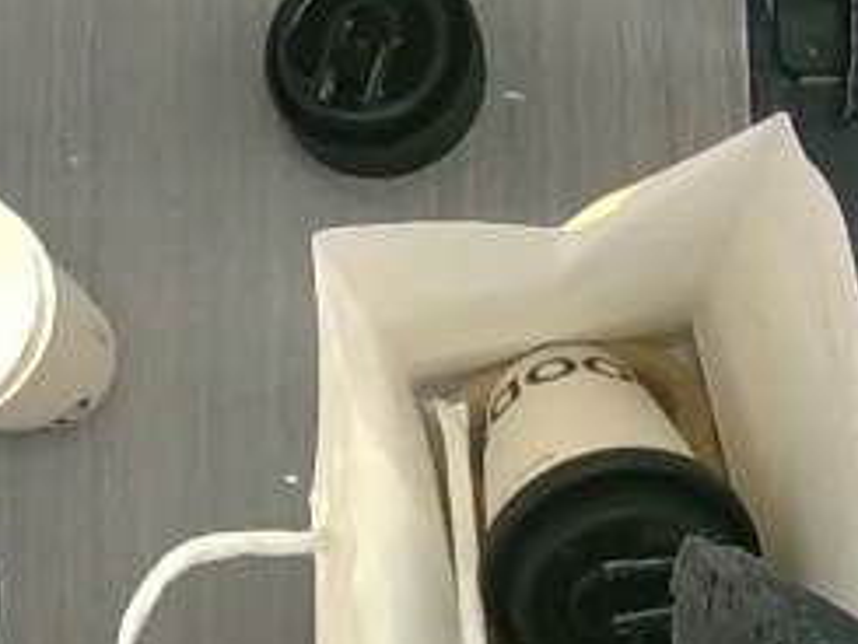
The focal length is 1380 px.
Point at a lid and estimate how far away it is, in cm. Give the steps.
Position in the image: (376, 71)
Edge pixels: (267, 61), (481, 61)
Apparent span = 481 − 267 = 214 px
Real span ≈ 8.6 cm
Depth = focal length × real span ÷ apparent span = 1380 × 8.6 ÷ 214 = 55.5 cm
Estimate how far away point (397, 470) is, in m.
0.405
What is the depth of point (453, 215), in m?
0.579
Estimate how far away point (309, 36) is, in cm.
55.5
